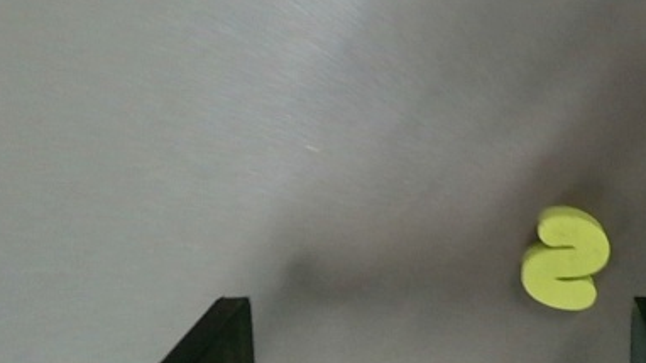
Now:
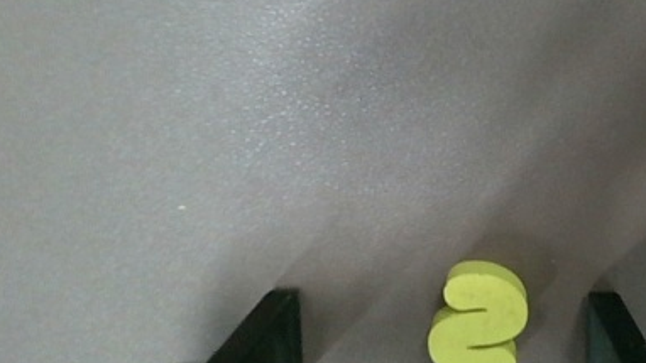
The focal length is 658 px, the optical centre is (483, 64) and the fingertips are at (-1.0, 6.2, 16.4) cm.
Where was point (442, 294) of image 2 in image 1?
[536, 231]
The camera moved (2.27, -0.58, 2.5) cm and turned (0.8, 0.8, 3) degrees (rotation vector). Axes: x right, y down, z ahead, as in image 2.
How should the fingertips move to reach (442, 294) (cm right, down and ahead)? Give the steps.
In image 1: (536, 231)
Lens distortion: small
With the camera's turn undone = (536, 231) rotated by (-0.8, -0.8, -3) degrees = (536, 238)
Parallax in x = 536 - 442 = 94 px
Pixels from centre = 536 - 483 = 53 px
Depth = (focal length × move right - pixels from centre × move ahead) / parallax = (658 × 2.27 - 53 × 2.5) / 94 = (1493.66 - 132.5) / 94 = 1361.16 / 94 = 14.5 cm
Right of the camera = (x - centre x) × depth / focal length = (442 - 483) × 14.5 / 658 = -0.9 cm
Down from the camera = (y - centre y) × depth / focal length = (294 - 64) × 14.5 / 658 = 5.1 cm
Offset = (right, down, depth) - fingertips = (-0.9, 5.1, 14.5) - (-1.0, 6.2, 16.4) = (0.1, -1.1, -1.9) cm
If I closed now, would that point be between the fingertips? maybe
